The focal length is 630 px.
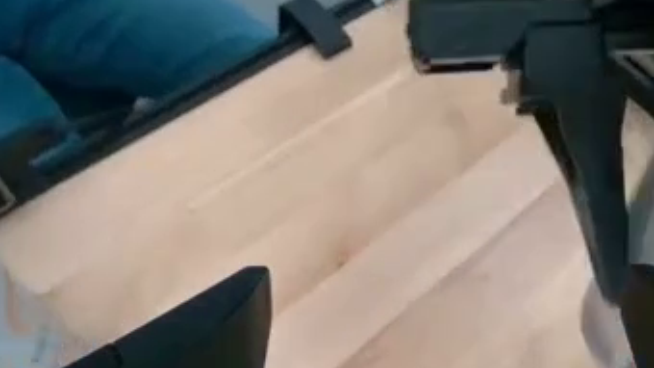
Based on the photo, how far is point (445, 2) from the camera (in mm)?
163

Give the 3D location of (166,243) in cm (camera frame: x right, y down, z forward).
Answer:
(-9.5, 3.6, 39.0)

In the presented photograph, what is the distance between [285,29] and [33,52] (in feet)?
1.007

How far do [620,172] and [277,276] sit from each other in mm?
248

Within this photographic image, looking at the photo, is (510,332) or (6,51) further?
(6,51)

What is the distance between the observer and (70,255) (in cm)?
38.2

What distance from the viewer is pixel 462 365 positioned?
1.200 feet

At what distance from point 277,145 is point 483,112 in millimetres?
154

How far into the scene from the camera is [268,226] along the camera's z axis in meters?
0.400

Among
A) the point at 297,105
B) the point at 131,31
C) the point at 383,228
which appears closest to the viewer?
the point at 383,228

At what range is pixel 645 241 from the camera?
169 millimetres

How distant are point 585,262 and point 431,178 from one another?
11.8 cm

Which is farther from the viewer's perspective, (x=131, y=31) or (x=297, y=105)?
(x=131, y=31)

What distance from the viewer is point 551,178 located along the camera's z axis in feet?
1.421

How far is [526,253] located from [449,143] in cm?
9.5

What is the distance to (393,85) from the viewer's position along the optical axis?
462 millimetres

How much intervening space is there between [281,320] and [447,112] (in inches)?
7.59

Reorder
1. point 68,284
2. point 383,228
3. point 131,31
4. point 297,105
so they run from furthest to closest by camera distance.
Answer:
point 131,31, point 297,105, point 383,228, point 68,284

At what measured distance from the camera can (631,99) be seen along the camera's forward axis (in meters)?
0.474

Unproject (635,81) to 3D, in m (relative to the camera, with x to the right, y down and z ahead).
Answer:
(0.244, -0.081, 0.469)

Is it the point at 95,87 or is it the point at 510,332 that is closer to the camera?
the point at 510,332

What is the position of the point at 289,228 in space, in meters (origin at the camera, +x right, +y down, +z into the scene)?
(-0.022, 0.028, 0.401)

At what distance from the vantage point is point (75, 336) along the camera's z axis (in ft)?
1.167
